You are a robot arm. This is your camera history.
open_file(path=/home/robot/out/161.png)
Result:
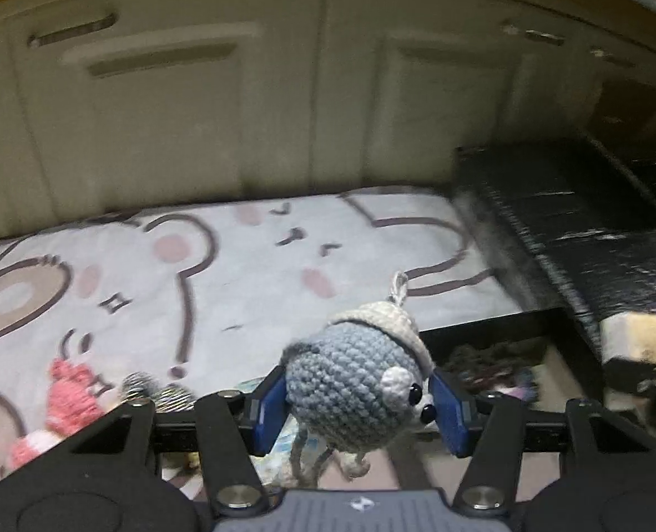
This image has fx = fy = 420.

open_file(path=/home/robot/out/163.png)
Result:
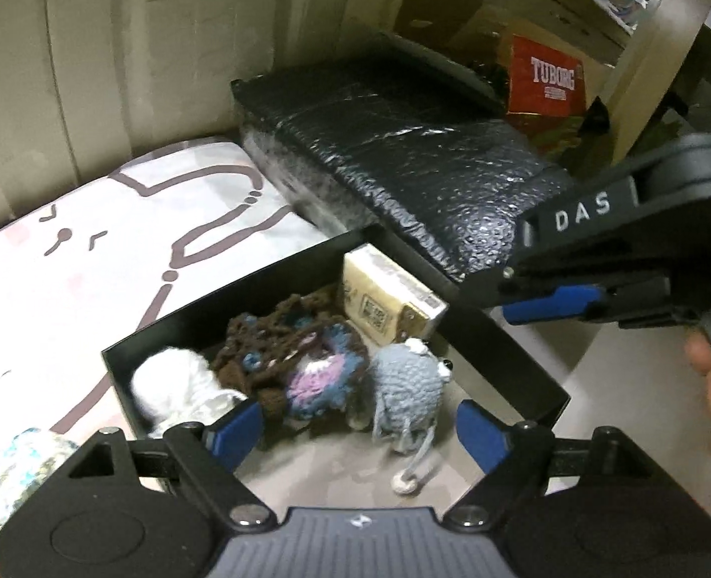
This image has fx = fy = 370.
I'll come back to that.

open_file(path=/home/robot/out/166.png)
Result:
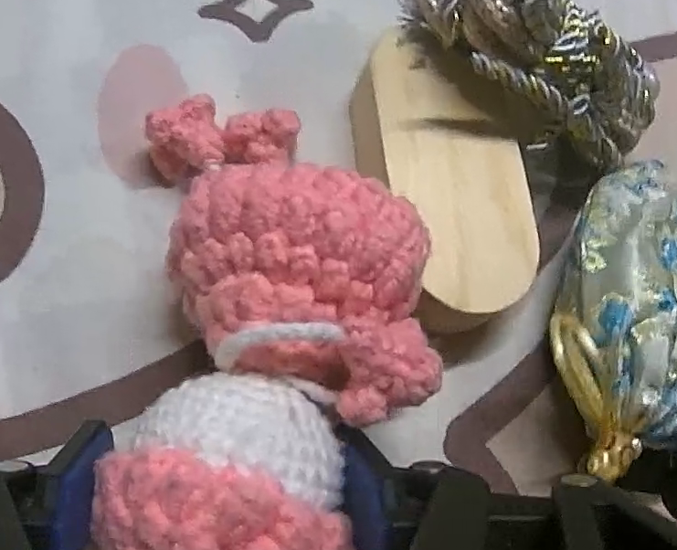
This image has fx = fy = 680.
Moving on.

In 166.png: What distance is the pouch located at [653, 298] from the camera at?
About 17.2 centimeters from the camera.
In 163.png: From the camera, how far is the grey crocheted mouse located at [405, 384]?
Maybe 19.6 centimeters.
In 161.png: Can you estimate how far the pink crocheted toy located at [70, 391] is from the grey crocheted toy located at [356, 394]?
Roughly 27.3 centimeters.
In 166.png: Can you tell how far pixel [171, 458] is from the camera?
It's 11.3 centimeters away.
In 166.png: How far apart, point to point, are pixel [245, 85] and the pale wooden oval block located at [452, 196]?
~7.5 centimeters
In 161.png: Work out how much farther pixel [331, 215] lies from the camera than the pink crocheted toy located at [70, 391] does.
Roughly 23.8 centimeters farther from the camera.
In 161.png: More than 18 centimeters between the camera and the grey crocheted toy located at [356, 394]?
nope
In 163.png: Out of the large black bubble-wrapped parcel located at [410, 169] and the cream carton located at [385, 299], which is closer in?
That would be the cream carton.
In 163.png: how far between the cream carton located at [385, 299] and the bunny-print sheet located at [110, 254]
Straight line: 24.4 centimeters.
